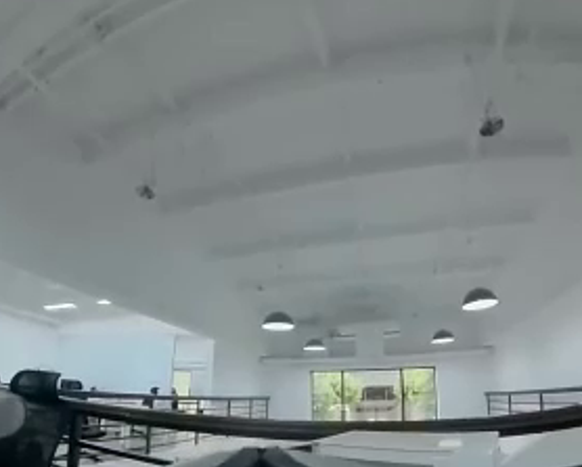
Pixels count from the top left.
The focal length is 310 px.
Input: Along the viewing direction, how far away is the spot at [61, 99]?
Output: Roughly 261 cm.
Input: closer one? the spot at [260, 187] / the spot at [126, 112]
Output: The spot at [126, 112].
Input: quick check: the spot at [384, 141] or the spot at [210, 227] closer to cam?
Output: The spot at [384, 141].
